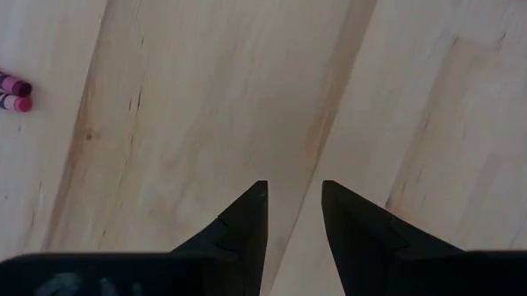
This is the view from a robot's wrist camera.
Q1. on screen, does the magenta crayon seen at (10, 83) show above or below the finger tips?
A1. above

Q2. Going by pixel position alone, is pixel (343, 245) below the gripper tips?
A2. yes

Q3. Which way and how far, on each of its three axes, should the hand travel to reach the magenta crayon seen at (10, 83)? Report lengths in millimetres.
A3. 151 to the left; 34 up; 56 forward

